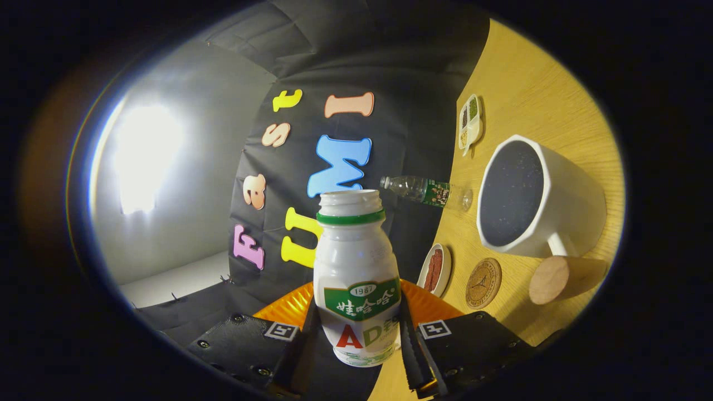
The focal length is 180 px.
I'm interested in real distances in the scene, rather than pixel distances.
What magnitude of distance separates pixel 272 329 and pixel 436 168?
80.9cm

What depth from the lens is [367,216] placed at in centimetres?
9.0

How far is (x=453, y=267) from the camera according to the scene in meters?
0.291

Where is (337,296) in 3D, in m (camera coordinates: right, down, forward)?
(-0.012, 0.055, 0.086)

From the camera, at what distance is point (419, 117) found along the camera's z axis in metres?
0.733

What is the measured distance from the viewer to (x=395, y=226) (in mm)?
776

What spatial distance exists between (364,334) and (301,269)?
929 millimetres

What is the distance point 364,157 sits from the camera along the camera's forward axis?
0.825 metres

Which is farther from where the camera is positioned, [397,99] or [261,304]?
[261,304]

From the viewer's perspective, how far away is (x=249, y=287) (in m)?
1.005

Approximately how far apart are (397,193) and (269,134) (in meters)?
1.037

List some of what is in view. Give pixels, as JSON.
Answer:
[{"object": "cup", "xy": [534, 195]}]

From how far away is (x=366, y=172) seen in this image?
2.700 feet

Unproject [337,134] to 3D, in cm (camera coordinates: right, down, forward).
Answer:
(-11.8, -42.7, 85.9)

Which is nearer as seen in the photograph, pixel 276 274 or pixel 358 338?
pixel 358 338

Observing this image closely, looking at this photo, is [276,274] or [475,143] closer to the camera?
[475,143]

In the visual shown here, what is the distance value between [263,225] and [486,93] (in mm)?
1240

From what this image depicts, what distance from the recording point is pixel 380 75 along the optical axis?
0.725 m
